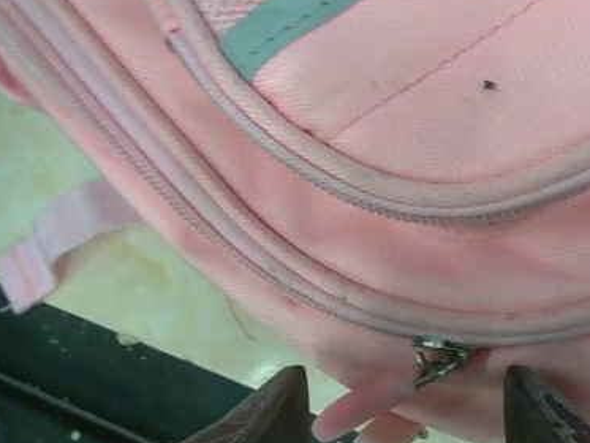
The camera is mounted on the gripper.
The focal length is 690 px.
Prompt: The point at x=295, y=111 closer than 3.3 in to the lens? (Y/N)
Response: N

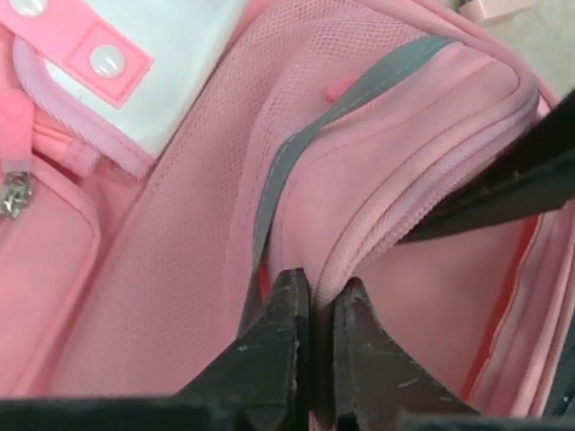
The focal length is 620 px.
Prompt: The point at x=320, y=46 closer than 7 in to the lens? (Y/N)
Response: N

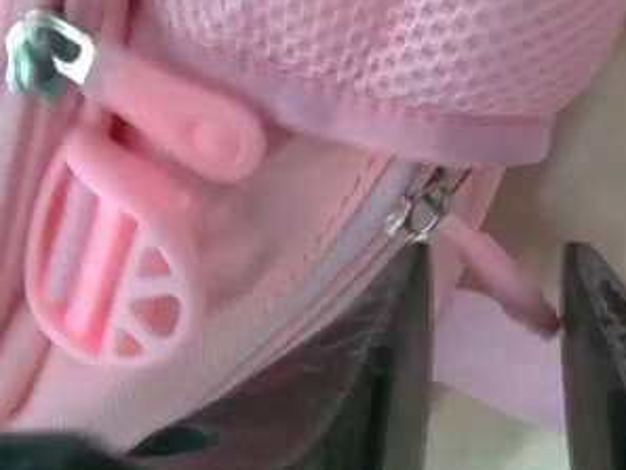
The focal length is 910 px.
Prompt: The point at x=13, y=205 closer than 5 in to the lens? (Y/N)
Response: N

